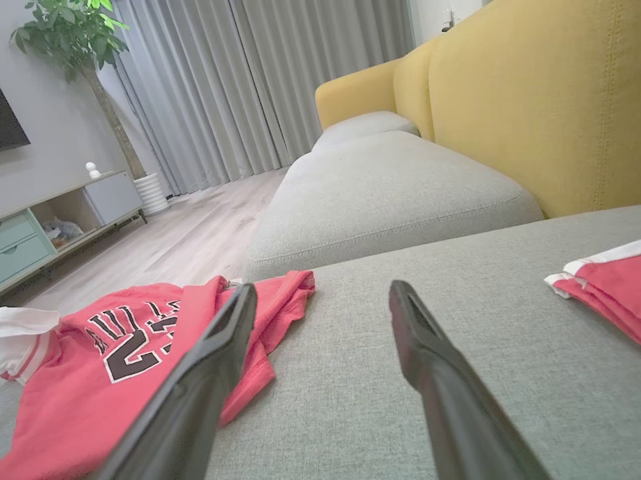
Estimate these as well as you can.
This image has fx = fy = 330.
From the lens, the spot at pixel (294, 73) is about 3393 mm away.
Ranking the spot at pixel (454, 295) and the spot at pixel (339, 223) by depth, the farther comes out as the spot at pixel (339, 223).
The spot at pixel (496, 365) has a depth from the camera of 201 mm.
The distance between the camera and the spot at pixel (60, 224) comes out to 2321 mm.
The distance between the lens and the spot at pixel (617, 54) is 409 mm.
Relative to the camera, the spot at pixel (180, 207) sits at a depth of 3241 mm.
